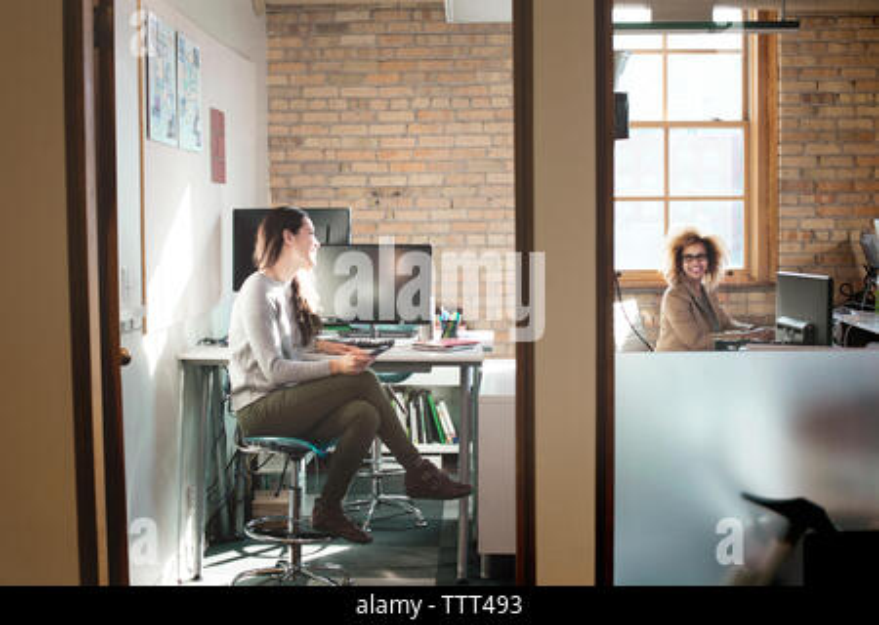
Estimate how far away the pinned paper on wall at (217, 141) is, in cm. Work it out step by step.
Edges: (217, 108), (218, 183)
Physical span ≈ 35.6 cm
Span in the image = sqrt((218 - 217)^2 + (183 - 108)^2) = 75 px
Focal length ≈ 970 px
Distance from the camera = focal length * physical span / span in the image = 970 * 35.6 / 75 = 460.4 cm
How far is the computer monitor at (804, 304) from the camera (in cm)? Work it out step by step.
Edges: (805, 273), (805, 343)
Physical span ≈ 28.3 cm
Span in the image = 343 - 273 = 70 px
Distance from the camera = focal length * physical span / span in the image = 970 * 28.3 / 70 = 392.2 cm
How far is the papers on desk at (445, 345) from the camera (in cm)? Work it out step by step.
Edges: (411, 347), (480, 343)
Physical span ≈ 29.4 cm
Span in the image = sqrt((480 - 411)^2 + (347 - 343)^2) = 69 px
Distance from the camera = focal length * physical span / span in the image = 970 * 29.4 / 69 = 413.3 cm
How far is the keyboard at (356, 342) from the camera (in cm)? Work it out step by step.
Edges: (326, 340), (394, 341)
Physical span ≈ 29.9 cm
Span in the image = sqrt((394 - 326)^2 + (341 - 340)^2) = 68 px
Distance from the camera = focal length * physical span / span in the image = 970 * 29.9 / 68 = 426.5 cm
